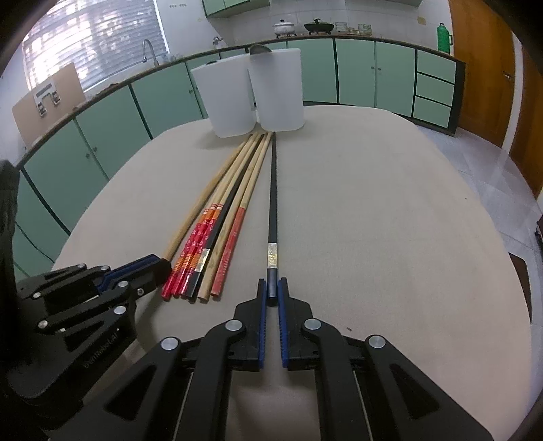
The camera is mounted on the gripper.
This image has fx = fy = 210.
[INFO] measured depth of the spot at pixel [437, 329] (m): 0.084
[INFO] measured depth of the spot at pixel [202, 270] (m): 0.139
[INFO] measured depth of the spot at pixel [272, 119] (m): 0.263
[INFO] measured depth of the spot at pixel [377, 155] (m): 0.204
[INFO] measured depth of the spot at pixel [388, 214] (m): 0.148
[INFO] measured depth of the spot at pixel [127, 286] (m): 0.097
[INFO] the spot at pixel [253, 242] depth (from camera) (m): 0.152
